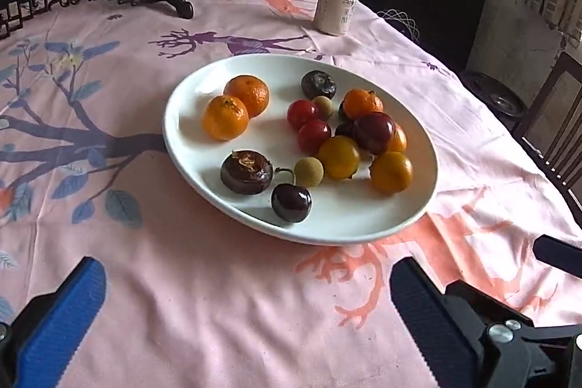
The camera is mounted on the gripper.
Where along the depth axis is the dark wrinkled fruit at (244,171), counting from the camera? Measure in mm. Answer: Looks like 262 millimeters.
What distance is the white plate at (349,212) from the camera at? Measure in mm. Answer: Roughly 272 millimeters.
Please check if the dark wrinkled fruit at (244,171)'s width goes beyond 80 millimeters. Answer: Nope.
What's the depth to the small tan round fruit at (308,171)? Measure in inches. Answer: Estimated at 10.9 inches.
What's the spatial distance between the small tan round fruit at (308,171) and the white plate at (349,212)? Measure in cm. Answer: Around 4.8 centimeters.
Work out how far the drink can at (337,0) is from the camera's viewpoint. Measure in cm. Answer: Roughly 52.9 centimeters.
